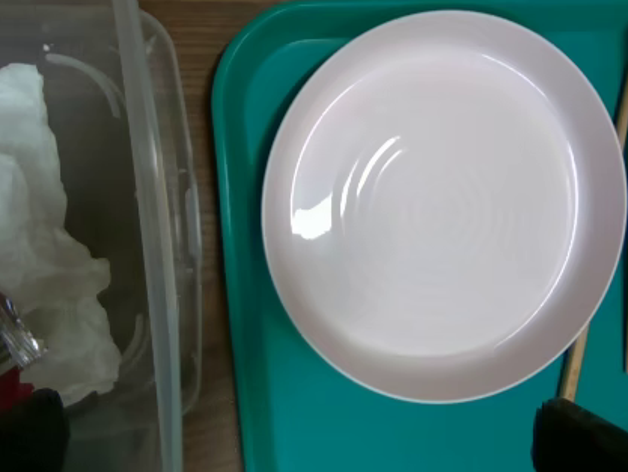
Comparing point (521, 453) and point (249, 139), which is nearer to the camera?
point (249, 139)

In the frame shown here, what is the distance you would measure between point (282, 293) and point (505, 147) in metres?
0.139

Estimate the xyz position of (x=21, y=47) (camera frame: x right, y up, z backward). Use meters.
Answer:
(-0.127, 0.082, -0.209)

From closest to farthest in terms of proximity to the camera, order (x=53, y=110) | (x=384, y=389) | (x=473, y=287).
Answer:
(x=53, y=110) → (x=384, y=389) → (x=473, y=287)

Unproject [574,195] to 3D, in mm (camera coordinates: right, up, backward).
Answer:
(140, 22, -265)

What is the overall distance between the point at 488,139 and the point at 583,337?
4.97 inches

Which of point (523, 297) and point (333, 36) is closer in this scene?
point (333, 36)

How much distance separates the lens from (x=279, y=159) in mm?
226

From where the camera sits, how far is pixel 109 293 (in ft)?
0.729

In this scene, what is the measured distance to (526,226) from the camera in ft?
0.865

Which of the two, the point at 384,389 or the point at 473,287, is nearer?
the point at 384,389

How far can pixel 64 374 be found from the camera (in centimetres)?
20.7

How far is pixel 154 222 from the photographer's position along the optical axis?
0.130m

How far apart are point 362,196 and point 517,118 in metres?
0.092

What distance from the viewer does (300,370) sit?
0.249 m

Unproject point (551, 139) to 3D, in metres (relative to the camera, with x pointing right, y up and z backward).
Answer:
(0.124, 0.050, -0.259)

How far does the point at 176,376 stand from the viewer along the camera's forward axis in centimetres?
13.9

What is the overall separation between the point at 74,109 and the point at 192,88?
5.3 centimetres

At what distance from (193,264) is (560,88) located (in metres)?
0.202

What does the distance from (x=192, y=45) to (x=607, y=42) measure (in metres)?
0.220

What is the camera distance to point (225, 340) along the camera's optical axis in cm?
24.1

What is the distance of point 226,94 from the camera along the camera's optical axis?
0.724 feet

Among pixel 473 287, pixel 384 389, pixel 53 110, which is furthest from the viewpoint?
pixel 473 287
